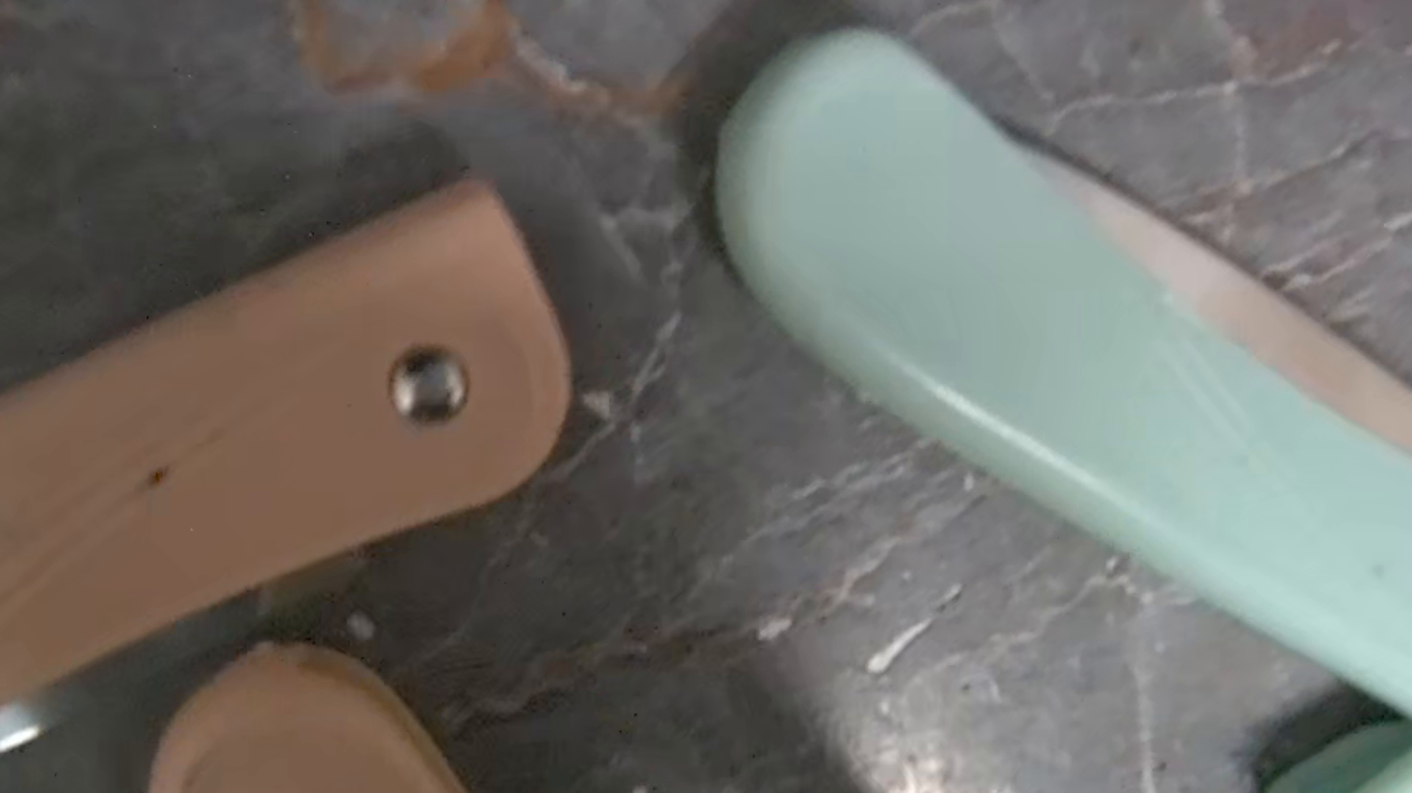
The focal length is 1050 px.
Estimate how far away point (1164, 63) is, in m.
0.092
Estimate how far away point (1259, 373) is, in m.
0.090
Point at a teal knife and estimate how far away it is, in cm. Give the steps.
Position in the image: (984, 289)
Edge pixels: (1073, 520), (1239, 273)
Size in the image = sqrt((1239 - 1073)**2 + (520 - 273)**2) = 298 px
True size ~ 2.6 cm
Distance = focal length * true size / size in the image = 1050 * 2.6 / 298 = 9.2 cm
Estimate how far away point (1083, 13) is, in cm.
9.0
